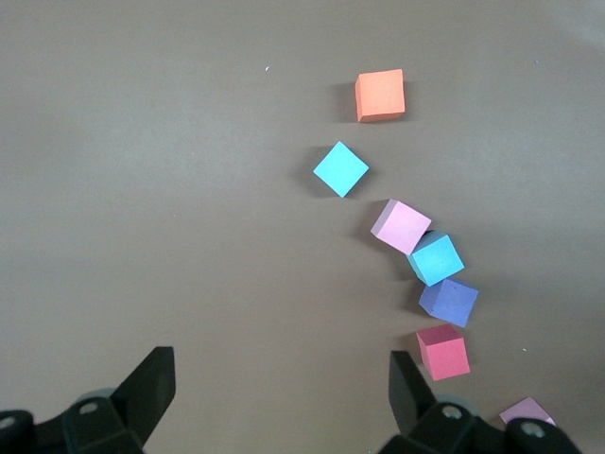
Tell me if the light blue block near column 341, row 169 is wider than 29 mm.
yes
The purple block near column 450, row 298 — how wide is it in reality? In millimeters, please.
76 mm
What's the distance between the light blue cube near column 433, row 259 and the purple block near column 450, row 298? In millimeters, please.
67 mm
Please report the distance between the lens and the light blue block near column 341, row 169. In millimeters, please.
537 mm
Find the depth of the light blue cube near column 433, row 259. In millimeters, please.
554 mm
Next, the distance between the pink matte foam cube near column 441, row 342 and the light blue block near column 341, row 169. In millimeters, please.
312 mm
